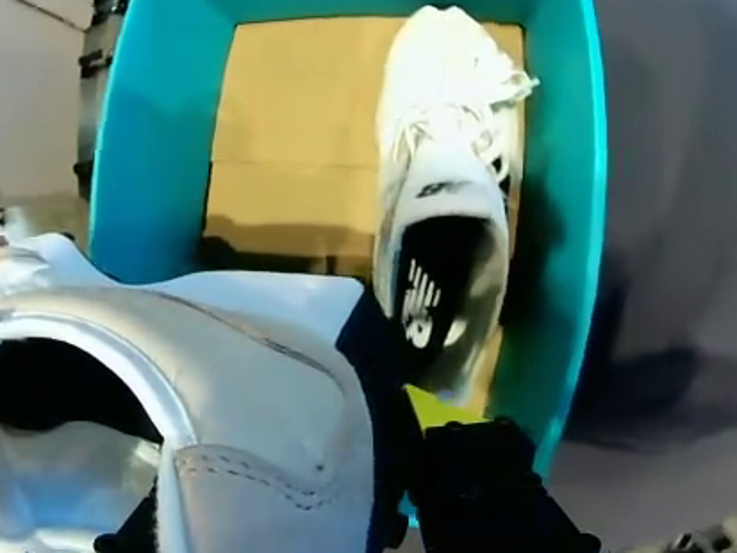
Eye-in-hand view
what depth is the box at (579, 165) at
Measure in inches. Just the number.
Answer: 6.9
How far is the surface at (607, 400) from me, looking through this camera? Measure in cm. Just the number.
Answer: 30.2
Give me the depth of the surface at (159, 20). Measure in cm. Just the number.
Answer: 20.2
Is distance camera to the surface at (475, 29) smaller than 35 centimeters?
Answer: Yes.
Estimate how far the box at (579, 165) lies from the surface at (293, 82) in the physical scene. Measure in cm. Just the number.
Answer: 24.7
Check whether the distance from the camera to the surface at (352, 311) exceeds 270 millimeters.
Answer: No.
